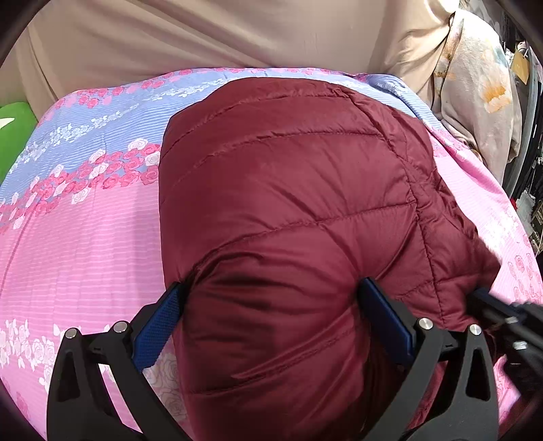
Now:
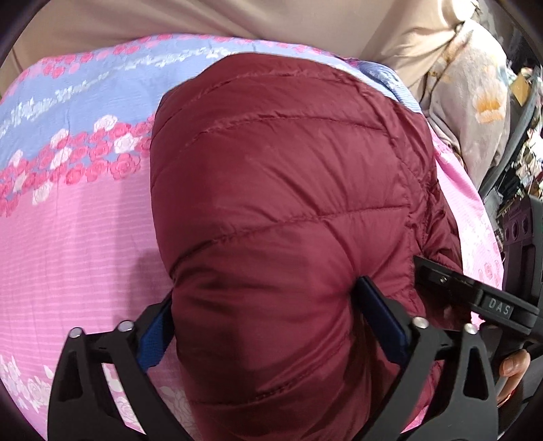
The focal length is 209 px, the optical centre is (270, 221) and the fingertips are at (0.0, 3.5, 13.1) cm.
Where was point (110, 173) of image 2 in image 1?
[140, 180]
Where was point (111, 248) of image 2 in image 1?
[136, 238]
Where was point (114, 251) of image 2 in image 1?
[138, 241]
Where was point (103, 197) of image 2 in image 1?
[134, 197]
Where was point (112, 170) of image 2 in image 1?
[142, 178]
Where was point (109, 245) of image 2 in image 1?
[134, 236]
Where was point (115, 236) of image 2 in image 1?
[140, 228]
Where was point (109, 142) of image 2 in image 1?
[140, 158]
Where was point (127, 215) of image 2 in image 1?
[152, 211]
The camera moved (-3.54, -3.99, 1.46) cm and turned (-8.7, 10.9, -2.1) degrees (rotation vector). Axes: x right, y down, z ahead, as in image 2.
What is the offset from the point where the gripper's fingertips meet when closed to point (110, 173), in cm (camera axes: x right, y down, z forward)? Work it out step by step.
Same point in image 1: (140, 180)
Lens distortion: large, but it has little effect on this depth
Without the rotation = (140, 180) rotated by (8.7, -10.9, 2.1) degrees = (70, 129)
Disparity in y = 129 - 173 = -44 px
Pixels from centre = 129 - 221 = -92 px
Depth = (focal length * move down - pixels from centre * move ahead) / disparity = (209 * (-3.99) - (-92) * 1.46) / (-44) = (-833.91 - (-134.32)) / (-44) = -699.59 / (-44) = 15.9 cm
Right of the camera: about -15.9 cm
Down from the camera: about -4.7 cm
Offset = (right, down, depth) - fingertips = (-15.9, -4.7, 15.9) - (0.0, 3.5, 13.1) = (-15.9, -8.2, 2.8) cm
Between the fingers? no
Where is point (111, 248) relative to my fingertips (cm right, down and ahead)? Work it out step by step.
Same point in image 1: (136, 238)
Lens distortion: too large to triangulate
Estimated depth: about 13.0 cm
Right of the camera: about -12.7 cm
Down from the camera: about 2.2 cm
Offset = (right, down, depth) - fingertips = (-12.7, 2.2, 13.0) - (0.0, 3.5, 13.1) = (-12.7, -1.3, -0.1) cm
Between the fingers? no
